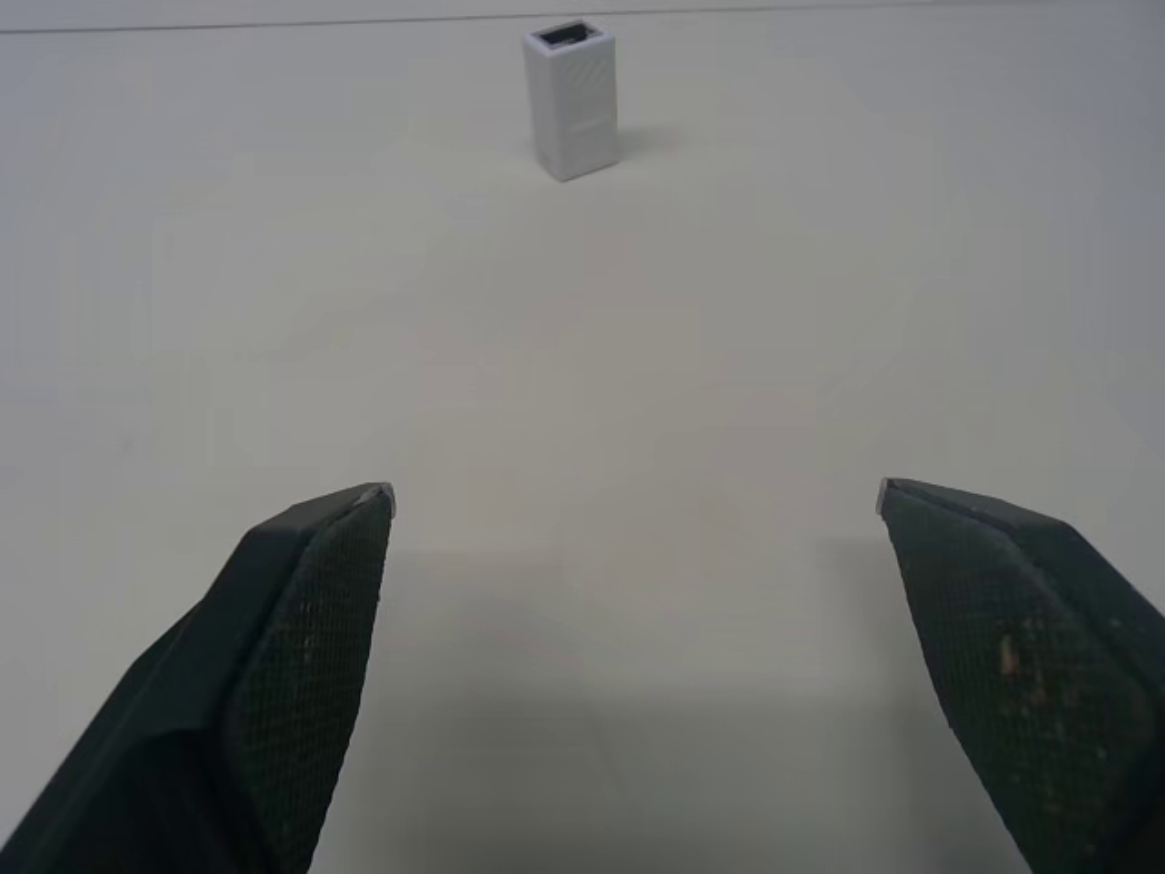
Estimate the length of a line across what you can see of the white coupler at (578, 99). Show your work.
Physical span: about 2.5 cm
Endpoints: (530, 105), (615, 96)
Apparent span = sqrt((615 - 530)^2 + (105 - 96)^2) = 85 px
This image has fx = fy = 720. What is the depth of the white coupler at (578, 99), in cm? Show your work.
Distance = focal length * physical span / apparent span = 720 * 2.5 / 85 = 21.2 cm
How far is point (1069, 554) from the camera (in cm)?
6.9
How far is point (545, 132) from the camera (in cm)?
20.9
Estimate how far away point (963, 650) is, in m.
0.079
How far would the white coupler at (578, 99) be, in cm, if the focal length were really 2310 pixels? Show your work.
Distance = focal length * physical span / apparent span = 2310 * 2.5 / 85 = 67.9 cm
